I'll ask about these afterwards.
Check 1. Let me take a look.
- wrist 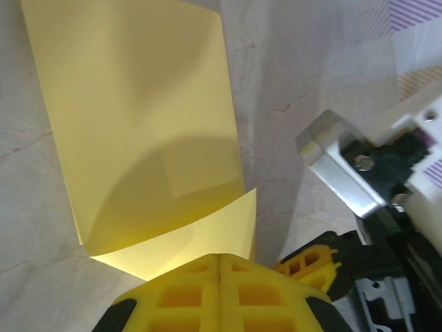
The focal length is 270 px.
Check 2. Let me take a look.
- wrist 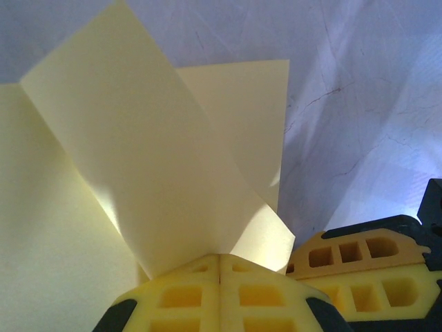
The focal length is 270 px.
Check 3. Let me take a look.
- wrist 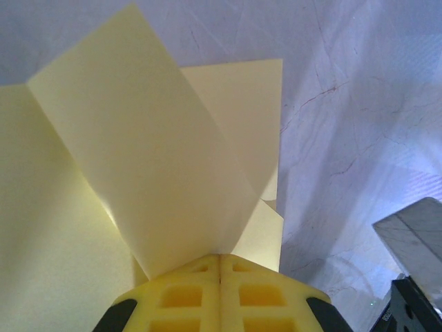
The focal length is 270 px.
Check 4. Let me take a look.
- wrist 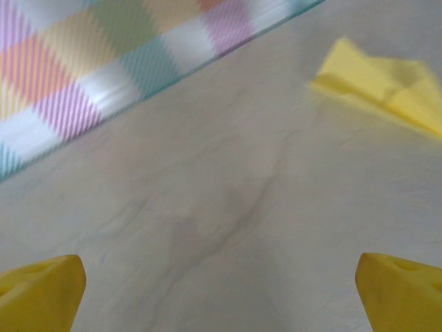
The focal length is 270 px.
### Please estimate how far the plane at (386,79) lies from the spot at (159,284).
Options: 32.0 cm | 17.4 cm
32.0 cm

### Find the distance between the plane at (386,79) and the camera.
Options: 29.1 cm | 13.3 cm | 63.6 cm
29.1 cm

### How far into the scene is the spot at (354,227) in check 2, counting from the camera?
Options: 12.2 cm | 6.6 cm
12.2 cm

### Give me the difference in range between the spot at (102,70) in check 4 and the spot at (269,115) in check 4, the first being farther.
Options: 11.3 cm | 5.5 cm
11.3 cm

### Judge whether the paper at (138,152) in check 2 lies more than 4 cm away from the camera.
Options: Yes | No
Yes

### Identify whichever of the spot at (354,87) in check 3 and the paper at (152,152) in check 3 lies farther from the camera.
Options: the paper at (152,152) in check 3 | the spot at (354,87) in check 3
the spot at (354,87) in check 3

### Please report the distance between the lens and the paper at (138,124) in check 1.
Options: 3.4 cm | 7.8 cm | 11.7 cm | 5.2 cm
11.7 cm

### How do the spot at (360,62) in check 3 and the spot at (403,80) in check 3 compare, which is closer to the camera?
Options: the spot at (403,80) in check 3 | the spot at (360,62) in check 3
the spot at (360,62) in check 3

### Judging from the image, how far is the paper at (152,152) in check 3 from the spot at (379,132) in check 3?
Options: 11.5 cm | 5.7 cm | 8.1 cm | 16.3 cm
16.3 cm

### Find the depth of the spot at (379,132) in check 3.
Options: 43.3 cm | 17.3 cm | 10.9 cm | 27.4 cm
17.3 cm

